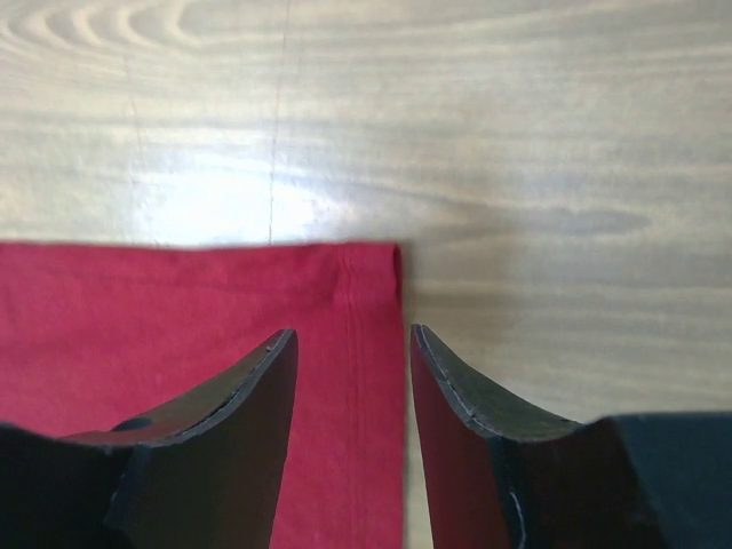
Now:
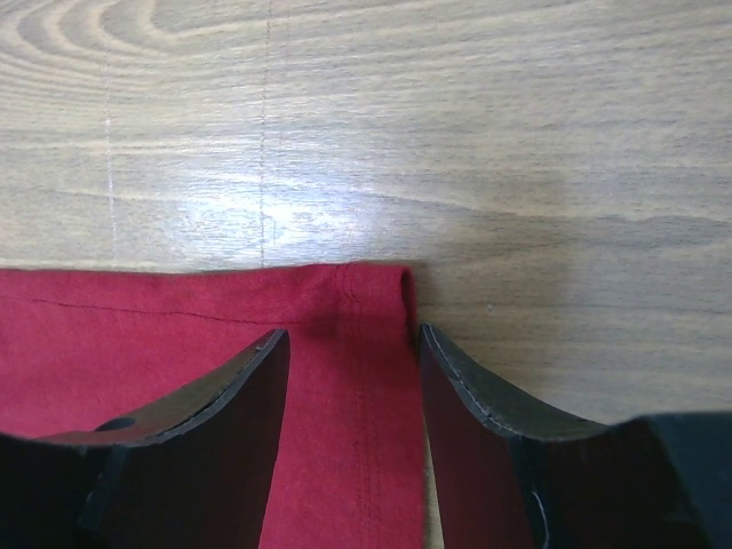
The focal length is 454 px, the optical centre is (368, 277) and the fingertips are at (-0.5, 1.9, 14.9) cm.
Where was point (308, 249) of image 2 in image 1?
[311, 227]
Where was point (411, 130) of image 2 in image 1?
[403, 133]
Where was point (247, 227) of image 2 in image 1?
[258, 208]
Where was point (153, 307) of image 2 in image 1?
[168, 277]
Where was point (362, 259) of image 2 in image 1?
[358, 238]
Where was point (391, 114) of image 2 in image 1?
[388, 120]
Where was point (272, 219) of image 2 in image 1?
[281, 202]
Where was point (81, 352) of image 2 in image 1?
[93, 319]
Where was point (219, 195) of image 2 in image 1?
[233, 180]
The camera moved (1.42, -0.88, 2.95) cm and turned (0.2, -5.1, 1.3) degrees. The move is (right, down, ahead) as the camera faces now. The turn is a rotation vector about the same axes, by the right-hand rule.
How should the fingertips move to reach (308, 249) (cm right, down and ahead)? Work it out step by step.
Same point in image 1: (311, 227)
Lens distortion: small
With the camera's turn undone = (311, 227) rotated by (-0.2, 5.1, -1.3) degrees = (351, 230)
Disparity in x = 351 - 308 = 43 px
Pixels from centre = 351 - 368 = -17 px
Depth = (focal length * move right - pixels from centre * move ahead) / disparity = (454 * 1.42 - (-17) * 2.95) / 43 = (644.68 - (-50.15)) / 43 = 694.83 / 43 = 16.2 cm
Right of the camera = (x - centre x) * depth / focal length = (308 - 368) * 16.2 / 454 = -2.1 cm
Down from the camera = (y - centre y) * depth / focal length = (249 - 277) * 16.2 / 454 = -1.0 cm
From the fingertips = (right, down, depth) - fingertips = (-2.1, -1.0, 16.2) - (-0.5, 1.9, 14.9) = (-1.6, -2.9, 1.3) cm
If I closed now, would that point be between the fingertips? no
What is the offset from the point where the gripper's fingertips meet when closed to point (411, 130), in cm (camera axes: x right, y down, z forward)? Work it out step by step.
Same point in image 1: (403, 133)
Lens distortion: small
With the camera's turn undone = (403, 133) rotated by (-0.2, 5.1, -1.3) degrees = (441, 132)
Disparity in x = 441 - 411 = 30 px
Pixels from centre = 441 - 368 = 73 px
Depth = (focal length * move right - pixels from centre * move ahead) / disparity = (454 * 1.42 - 73 * 2.95) / 30 = (644.68 - 215.35) / 30 = 429.33 / 30 = 14.3 cm
Right of the camera = (x - centre x) * depth / focal length = (411 - 368) * 14.3 / 454 = 1.4 cm
Down from the camera = (y - centre y) * depth / focal length = (130 - 277) * 14.3 / 454 = -4.6 cm
From the fingertips = (right, down, depth) - fingertips = (1.4, -4.6, 14.3) - (-0.5, 1.9, 14.9) = (1.9, -6.5, -0.6) cm
If I closed now, would that point be between the fingertips? no
